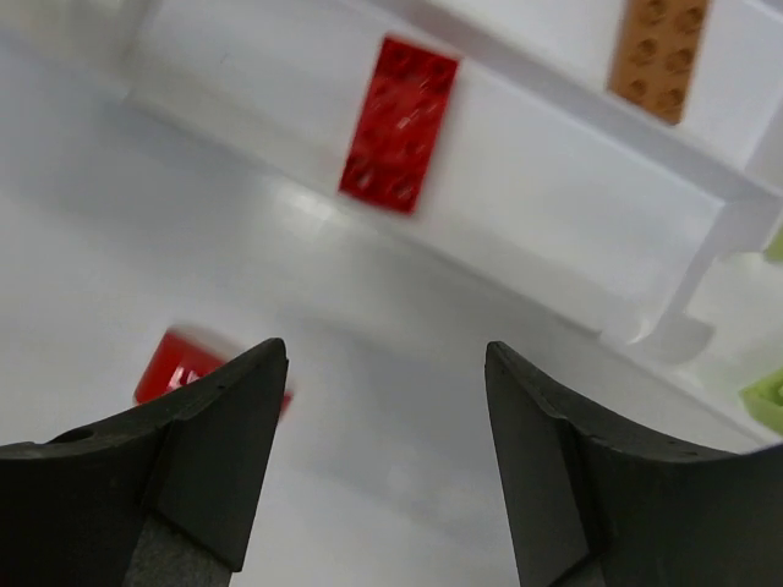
The span of the red brick along its longest direction is 6.3cm.
To grasp the red brick, the gripper must open about 3.0cm.
From the viewpoint of this photo, the red brick is 18.4cm away.
